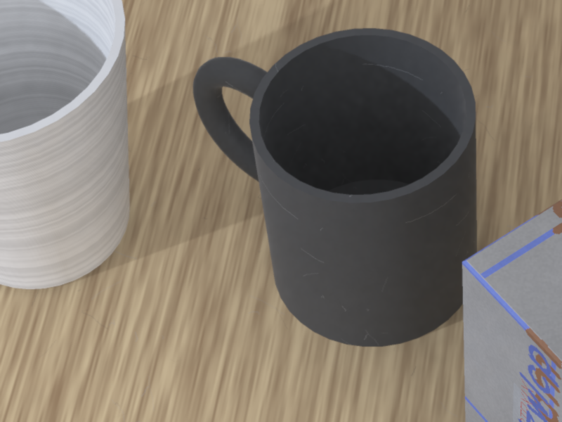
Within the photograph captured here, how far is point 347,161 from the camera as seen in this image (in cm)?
64.4

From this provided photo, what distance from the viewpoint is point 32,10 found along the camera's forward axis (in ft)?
2.061

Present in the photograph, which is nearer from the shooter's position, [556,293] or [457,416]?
[556,293]

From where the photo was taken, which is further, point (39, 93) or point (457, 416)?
point (39, 93)

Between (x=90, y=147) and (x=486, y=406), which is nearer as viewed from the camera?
(x=486, y=406)

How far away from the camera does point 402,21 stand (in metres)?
0.703

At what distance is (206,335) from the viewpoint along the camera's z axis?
0.626 metres

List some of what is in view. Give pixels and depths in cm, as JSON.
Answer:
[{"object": "mug", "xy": [357, 144], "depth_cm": 63.8}]

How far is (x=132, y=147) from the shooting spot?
67.8cm

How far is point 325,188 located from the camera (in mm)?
651

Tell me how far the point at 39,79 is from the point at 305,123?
10.0cm

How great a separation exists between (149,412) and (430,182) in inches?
5.00

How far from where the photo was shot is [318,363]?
615 mm

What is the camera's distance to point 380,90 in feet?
2.017

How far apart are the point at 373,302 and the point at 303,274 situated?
24 millimetres

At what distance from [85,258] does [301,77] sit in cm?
10.1

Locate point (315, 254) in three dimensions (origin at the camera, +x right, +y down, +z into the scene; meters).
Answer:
(0.011, 0.014, 0.583)

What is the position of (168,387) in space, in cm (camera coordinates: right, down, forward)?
(-3.7, 5.8, 61.5)
